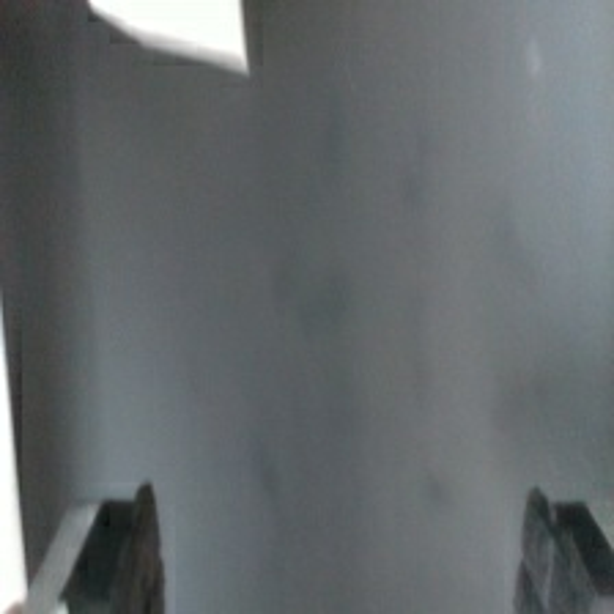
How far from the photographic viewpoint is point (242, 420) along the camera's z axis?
0.157 m

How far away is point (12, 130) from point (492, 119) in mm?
166

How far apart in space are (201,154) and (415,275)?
7.9 centimetres

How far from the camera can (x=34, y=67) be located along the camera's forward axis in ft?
0.487

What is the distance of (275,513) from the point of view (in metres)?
0.159

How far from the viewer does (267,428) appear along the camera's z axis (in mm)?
157

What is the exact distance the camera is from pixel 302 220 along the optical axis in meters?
0.152

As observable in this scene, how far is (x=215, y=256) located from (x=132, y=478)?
0.181 ft

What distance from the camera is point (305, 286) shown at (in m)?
0.154

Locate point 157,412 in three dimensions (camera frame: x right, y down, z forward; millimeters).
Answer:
(-56, 23, 157)

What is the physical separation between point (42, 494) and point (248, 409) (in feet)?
0.254

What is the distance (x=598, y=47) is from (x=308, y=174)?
0.335ft

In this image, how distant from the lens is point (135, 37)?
0.148 metres

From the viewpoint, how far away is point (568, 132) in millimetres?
150

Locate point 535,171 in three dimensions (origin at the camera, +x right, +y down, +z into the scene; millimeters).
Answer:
(78, -25, 151)

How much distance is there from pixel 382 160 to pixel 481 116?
35 mm

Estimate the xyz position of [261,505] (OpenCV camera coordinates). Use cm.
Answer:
(-1.8, 4.2, 15.9)

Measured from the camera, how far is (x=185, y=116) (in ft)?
0.492
